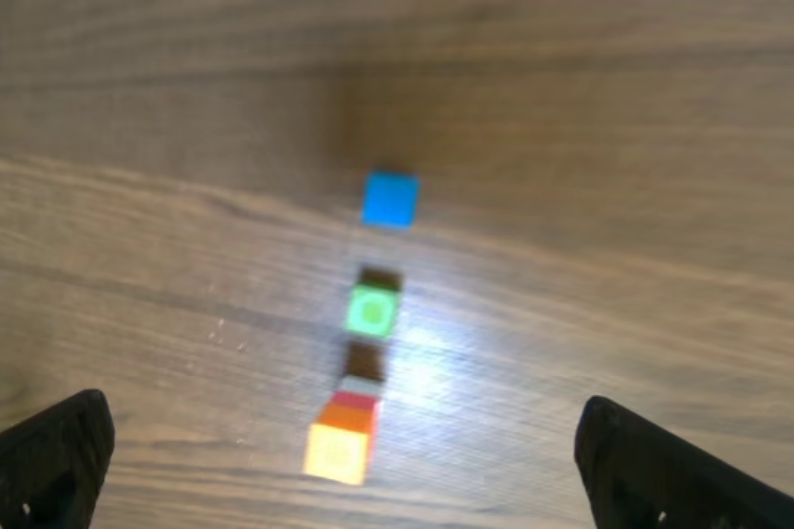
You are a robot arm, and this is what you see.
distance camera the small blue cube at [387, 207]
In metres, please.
About 0.259 metres

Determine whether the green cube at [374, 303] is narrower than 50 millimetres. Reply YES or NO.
YES

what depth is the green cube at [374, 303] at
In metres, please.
About 0.263 metres

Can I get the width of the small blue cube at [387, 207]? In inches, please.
About 1.0 inches

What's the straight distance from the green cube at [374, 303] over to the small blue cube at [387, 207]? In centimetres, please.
About 5.2 centimetres

